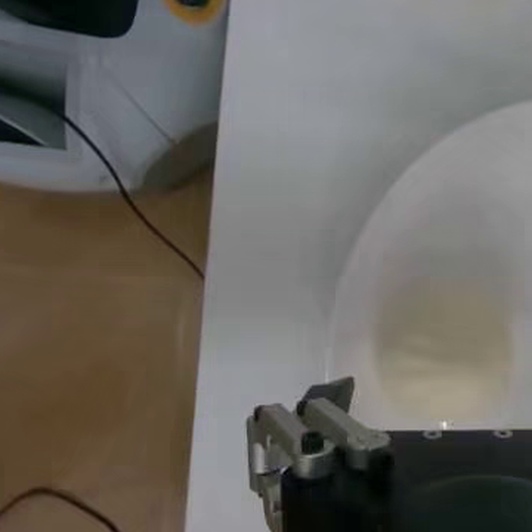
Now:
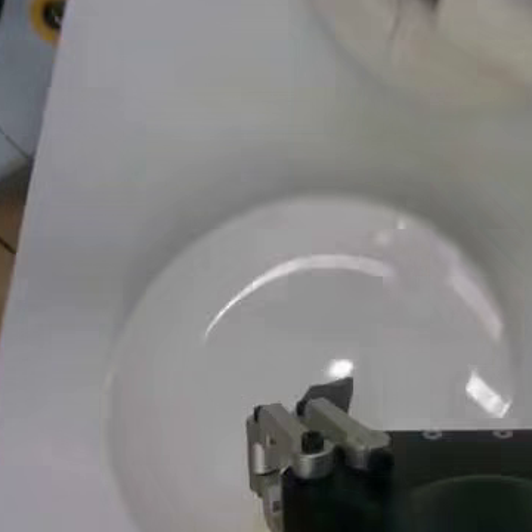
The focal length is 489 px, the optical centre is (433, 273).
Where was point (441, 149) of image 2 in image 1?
out of view
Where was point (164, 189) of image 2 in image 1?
[363, 110]
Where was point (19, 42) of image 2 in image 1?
[157, 24]
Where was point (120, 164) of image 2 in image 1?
[313, 82]
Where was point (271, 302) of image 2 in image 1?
[495, 241]
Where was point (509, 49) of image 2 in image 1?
out of view
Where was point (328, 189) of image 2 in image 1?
out of view
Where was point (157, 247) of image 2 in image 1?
[360, 181]
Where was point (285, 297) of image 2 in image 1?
[512, 235]
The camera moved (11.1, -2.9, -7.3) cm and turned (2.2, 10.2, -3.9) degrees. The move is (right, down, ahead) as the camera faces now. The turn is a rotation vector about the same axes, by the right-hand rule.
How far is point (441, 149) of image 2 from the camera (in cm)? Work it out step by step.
Same point in image 1: out of view, so can't triangulate
Depth by eye: about 43.3 cm
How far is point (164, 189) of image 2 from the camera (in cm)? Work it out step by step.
Same point in image 1: (363, 110)
Lens distortion: small
With the camera's turn undone = (363, 110) rotated by (-2.2, -10.2, 3.9) degrees = (284, 117)
Shift in x = 284 - 164 = 120 px
Pixels from centre = 284 - 433 = -149 px
Depth = (focal length * move right - pixels from centre * move ahead) / shift = (489 * 11.1 - (-149) * (-7.3)) / 120 = (5427.9 - 1087.7) / 120 = 4340.2 / 120 = 36.2 cm
